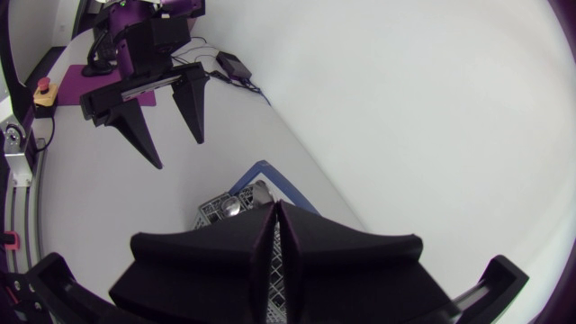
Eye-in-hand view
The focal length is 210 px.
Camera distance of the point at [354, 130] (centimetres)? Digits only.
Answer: 71.6
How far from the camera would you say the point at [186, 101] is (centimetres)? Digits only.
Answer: 22.5
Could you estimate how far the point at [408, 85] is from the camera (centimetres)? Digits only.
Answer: 56.8
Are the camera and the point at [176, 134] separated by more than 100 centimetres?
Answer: Nope
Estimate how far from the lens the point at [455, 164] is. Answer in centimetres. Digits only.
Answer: 46.9
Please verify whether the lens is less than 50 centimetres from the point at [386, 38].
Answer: Nope
